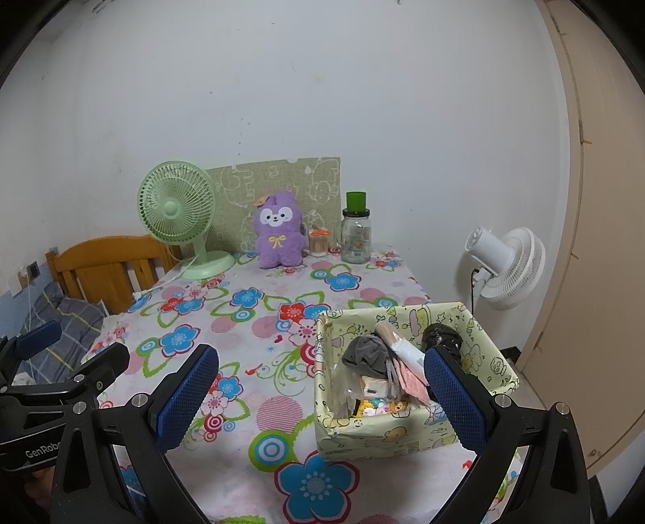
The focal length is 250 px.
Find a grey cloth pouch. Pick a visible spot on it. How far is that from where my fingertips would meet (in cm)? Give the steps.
Where the fingertips would meet: at (322, 344), depth ≈ 12.9 cm
Grey cloth pouch: at (366, 357), depth ≈ 24.9 cm
Forward = object depth − fingertip depth = 24.9 − 12.9 = 12.0 cm
Right of the fingertips ≈ 4.7 cm
Down from the fingertips ≈ 4.8 cm
Total distance = √(forward² + right² + down²) = √(12.0² + 4.7² + 4.8²) = 13.8 cm
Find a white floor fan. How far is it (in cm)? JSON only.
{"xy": [511, 260], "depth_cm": 60.5}
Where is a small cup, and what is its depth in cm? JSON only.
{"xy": [319, 237], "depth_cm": 69.6}
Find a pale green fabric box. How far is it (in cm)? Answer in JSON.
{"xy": [424, 428], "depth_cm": 16.6}
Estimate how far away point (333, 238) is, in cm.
78.9
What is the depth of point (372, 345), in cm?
26.7
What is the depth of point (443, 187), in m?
0.711
